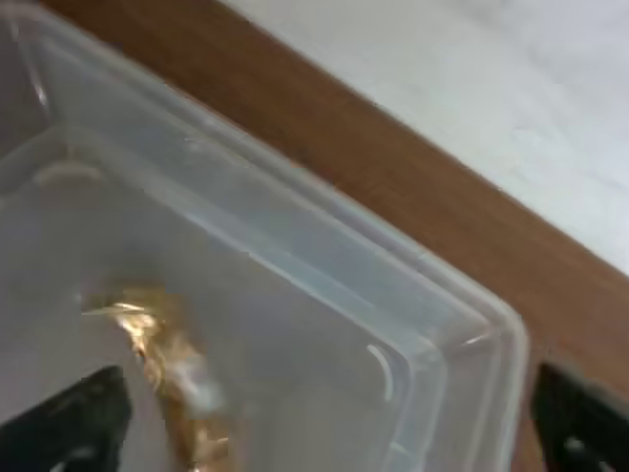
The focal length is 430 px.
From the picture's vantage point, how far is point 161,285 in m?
0.283

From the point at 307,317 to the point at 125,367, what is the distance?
116mm

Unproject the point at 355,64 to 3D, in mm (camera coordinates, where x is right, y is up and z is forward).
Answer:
(37, 154, 382)

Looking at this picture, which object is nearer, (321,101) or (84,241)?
(84,241)

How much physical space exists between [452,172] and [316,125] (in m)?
0.135

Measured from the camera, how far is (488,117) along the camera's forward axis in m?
0.352

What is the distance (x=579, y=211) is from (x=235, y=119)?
0.317 m

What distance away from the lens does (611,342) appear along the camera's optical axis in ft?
1.155

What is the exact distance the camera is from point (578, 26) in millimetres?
272

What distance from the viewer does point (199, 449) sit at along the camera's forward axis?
9.63 inches

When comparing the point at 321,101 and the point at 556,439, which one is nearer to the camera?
the point at 556,439

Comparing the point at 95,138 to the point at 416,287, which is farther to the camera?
the point at 95,138

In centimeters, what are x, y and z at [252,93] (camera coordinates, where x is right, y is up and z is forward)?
(-5.5, 12.6, 37.9)

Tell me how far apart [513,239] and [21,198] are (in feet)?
1.259

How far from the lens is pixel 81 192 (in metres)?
0.299

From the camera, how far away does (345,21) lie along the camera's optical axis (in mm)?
355

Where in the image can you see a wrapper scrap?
(164,374)

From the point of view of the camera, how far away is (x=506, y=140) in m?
0.360
